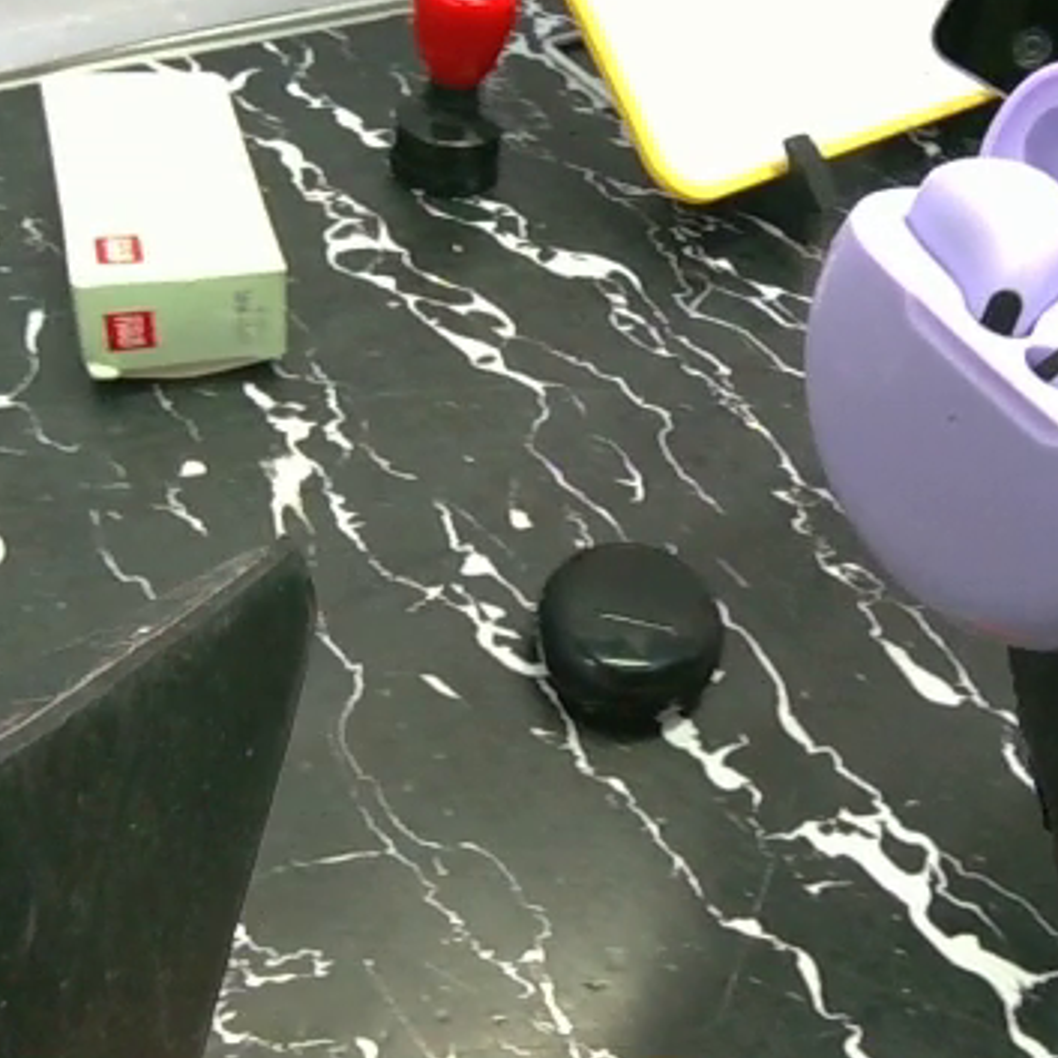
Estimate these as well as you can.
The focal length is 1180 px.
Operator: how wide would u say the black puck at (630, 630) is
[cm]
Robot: Close to 4.7 centimeters.
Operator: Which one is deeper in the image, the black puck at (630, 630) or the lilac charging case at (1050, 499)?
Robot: The black puck, by depth.
